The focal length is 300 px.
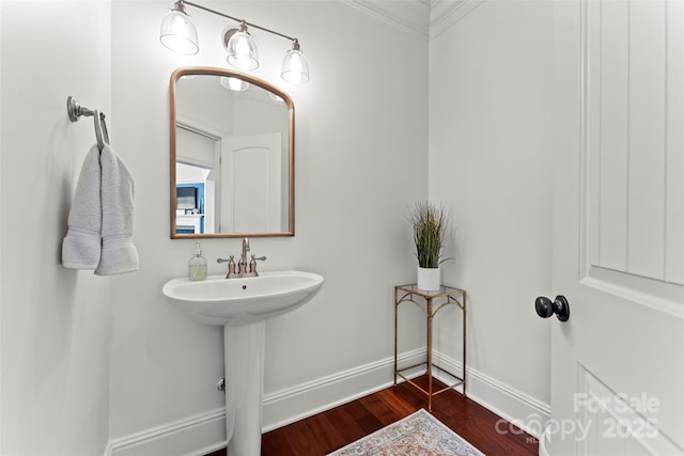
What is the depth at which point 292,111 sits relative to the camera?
5.33 feet

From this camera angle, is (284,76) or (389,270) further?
(389,270)

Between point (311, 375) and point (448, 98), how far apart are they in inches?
77.1

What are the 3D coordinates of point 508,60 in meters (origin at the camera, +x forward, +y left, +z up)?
(1.66, -0.92, 0.93)

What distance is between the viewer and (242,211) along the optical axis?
5.06 feet

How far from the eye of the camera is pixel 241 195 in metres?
1.54

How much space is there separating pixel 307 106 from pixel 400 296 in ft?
4.38

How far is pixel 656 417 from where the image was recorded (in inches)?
17.5

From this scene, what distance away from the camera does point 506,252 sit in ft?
5.50

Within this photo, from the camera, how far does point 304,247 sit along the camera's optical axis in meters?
1.69

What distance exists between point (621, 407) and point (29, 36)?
1.29 meters

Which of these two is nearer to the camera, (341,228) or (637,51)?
(637,51)

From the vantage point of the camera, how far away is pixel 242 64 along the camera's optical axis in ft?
4.85

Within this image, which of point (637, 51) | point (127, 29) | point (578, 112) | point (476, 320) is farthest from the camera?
point (476, 320)

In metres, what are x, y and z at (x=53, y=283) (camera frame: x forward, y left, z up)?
(0.71, 0.68, -0.13)

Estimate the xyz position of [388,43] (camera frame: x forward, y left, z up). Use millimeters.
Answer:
(1994, -309, 1228)

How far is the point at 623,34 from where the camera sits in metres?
0.55

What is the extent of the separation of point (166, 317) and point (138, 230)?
1.33 feet

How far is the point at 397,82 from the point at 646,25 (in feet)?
5.46

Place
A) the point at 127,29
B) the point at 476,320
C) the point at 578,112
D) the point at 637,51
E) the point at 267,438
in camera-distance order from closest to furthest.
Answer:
the point at 637,51
the point at 578,112
the point at 127,29
the point at 267,438
the point at 476,320

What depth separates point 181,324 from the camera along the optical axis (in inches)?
54.2

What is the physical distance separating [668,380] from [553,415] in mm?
416

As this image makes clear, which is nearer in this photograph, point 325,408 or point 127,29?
point 127,29
